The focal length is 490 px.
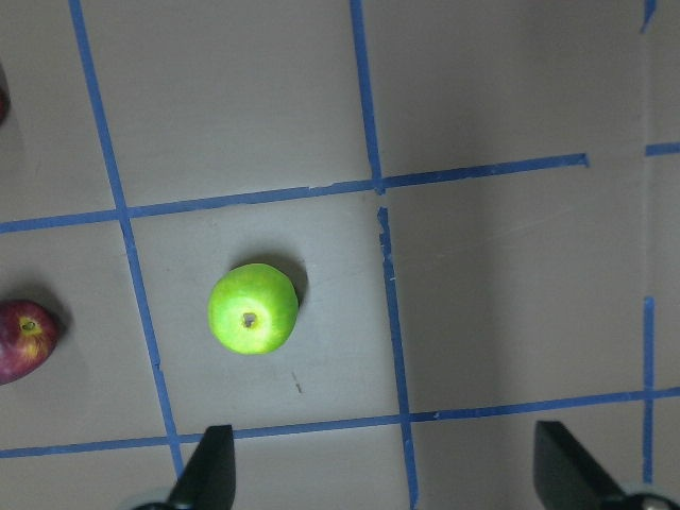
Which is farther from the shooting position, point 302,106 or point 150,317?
point 150,317

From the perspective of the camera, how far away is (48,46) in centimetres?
42.7

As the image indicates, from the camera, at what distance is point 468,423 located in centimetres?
49.7

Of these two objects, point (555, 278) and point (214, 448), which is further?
point (555, 278)

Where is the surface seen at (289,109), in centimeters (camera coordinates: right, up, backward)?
(-4.7, 12.9, -43.3)

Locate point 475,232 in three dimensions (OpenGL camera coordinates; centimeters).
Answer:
(12.2, 2.3, -45.2)

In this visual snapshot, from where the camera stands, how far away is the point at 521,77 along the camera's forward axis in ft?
1.381

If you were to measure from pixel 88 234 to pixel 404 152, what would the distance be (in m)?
0.303

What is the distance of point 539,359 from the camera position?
479 millimetres

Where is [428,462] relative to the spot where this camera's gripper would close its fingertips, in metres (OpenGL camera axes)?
(0.076, -0.155, -0.348)

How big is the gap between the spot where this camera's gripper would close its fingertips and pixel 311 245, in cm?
31.0

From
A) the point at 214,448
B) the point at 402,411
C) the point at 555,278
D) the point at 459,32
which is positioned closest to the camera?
the point at 214,448

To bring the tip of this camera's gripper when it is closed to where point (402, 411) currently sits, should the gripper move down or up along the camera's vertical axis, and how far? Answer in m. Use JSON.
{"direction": "down", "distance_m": 0.098}

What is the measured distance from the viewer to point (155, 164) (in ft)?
1.466

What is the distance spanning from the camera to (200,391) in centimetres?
49.8

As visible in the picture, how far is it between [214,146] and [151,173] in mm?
64

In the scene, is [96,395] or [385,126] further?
[96,395]

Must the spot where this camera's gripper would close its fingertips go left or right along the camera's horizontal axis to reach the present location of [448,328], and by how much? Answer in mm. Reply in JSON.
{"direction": "right", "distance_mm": 90}

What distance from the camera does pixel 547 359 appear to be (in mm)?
479

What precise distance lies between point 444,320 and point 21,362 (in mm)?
384

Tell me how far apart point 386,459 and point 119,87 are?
43.9 centimetres

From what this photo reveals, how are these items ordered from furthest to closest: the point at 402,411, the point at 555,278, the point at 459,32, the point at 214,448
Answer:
the point at 402,411, the point at 555,278, the point at 459,32, the point at 214,448

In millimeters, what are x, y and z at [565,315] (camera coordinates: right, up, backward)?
(211, -55, -468)

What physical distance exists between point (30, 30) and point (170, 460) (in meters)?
0.430

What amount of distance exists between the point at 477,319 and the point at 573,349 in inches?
3.86

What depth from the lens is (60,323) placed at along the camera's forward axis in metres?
0.485

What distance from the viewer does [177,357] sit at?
49.0 centimetres
